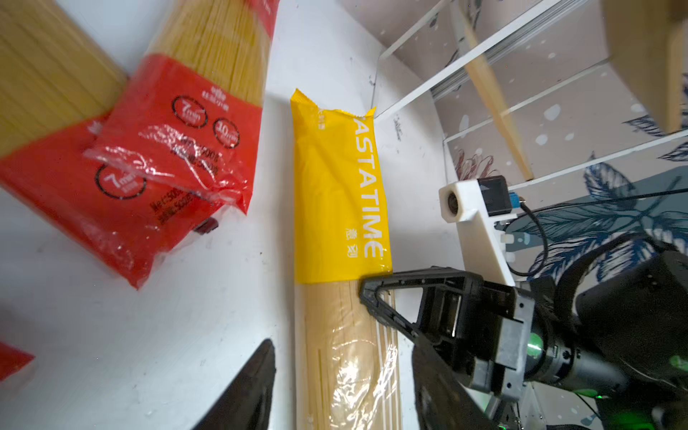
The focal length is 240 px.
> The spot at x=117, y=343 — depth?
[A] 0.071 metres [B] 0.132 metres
[B] 0.132 metres
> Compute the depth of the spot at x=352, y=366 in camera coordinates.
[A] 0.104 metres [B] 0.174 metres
[B] 0.174 metres
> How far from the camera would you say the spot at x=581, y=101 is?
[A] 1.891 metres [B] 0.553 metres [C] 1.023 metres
[B] 0.553 metres
